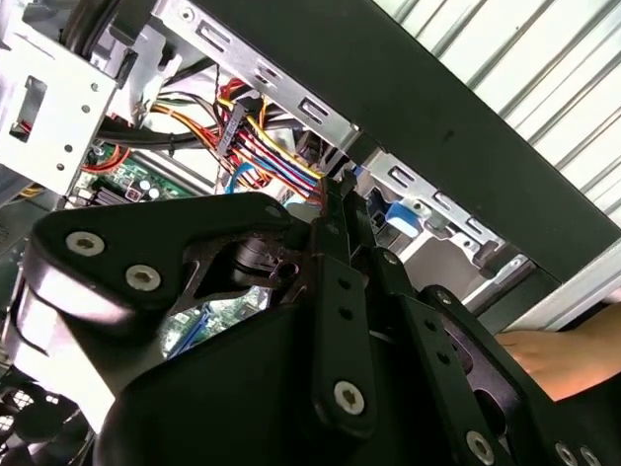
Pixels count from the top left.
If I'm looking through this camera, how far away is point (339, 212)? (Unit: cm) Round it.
14 cm.

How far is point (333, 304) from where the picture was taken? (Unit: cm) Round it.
8 cm.

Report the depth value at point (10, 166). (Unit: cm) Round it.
16 cm.

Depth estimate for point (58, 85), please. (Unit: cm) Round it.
15 cm.

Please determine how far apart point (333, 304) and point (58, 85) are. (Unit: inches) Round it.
6 in.

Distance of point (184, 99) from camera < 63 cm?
Yes.

